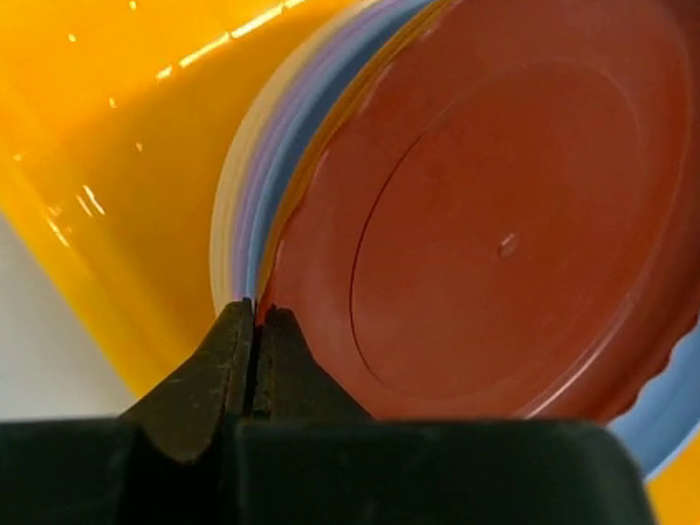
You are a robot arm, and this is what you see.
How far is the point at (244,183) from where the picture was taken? Around 19.6 centimeters.
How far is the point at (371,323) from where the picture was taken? Around 16.4 centimeters.
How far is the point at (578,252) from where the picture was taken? Around 19.4 centimeters.
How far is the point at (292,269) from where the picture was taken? Around 13.8 centimeters.
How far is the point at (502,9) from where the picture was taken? Around 14.4 centimeters.
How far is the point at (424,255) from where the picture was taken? Around 16.5 centimeters.
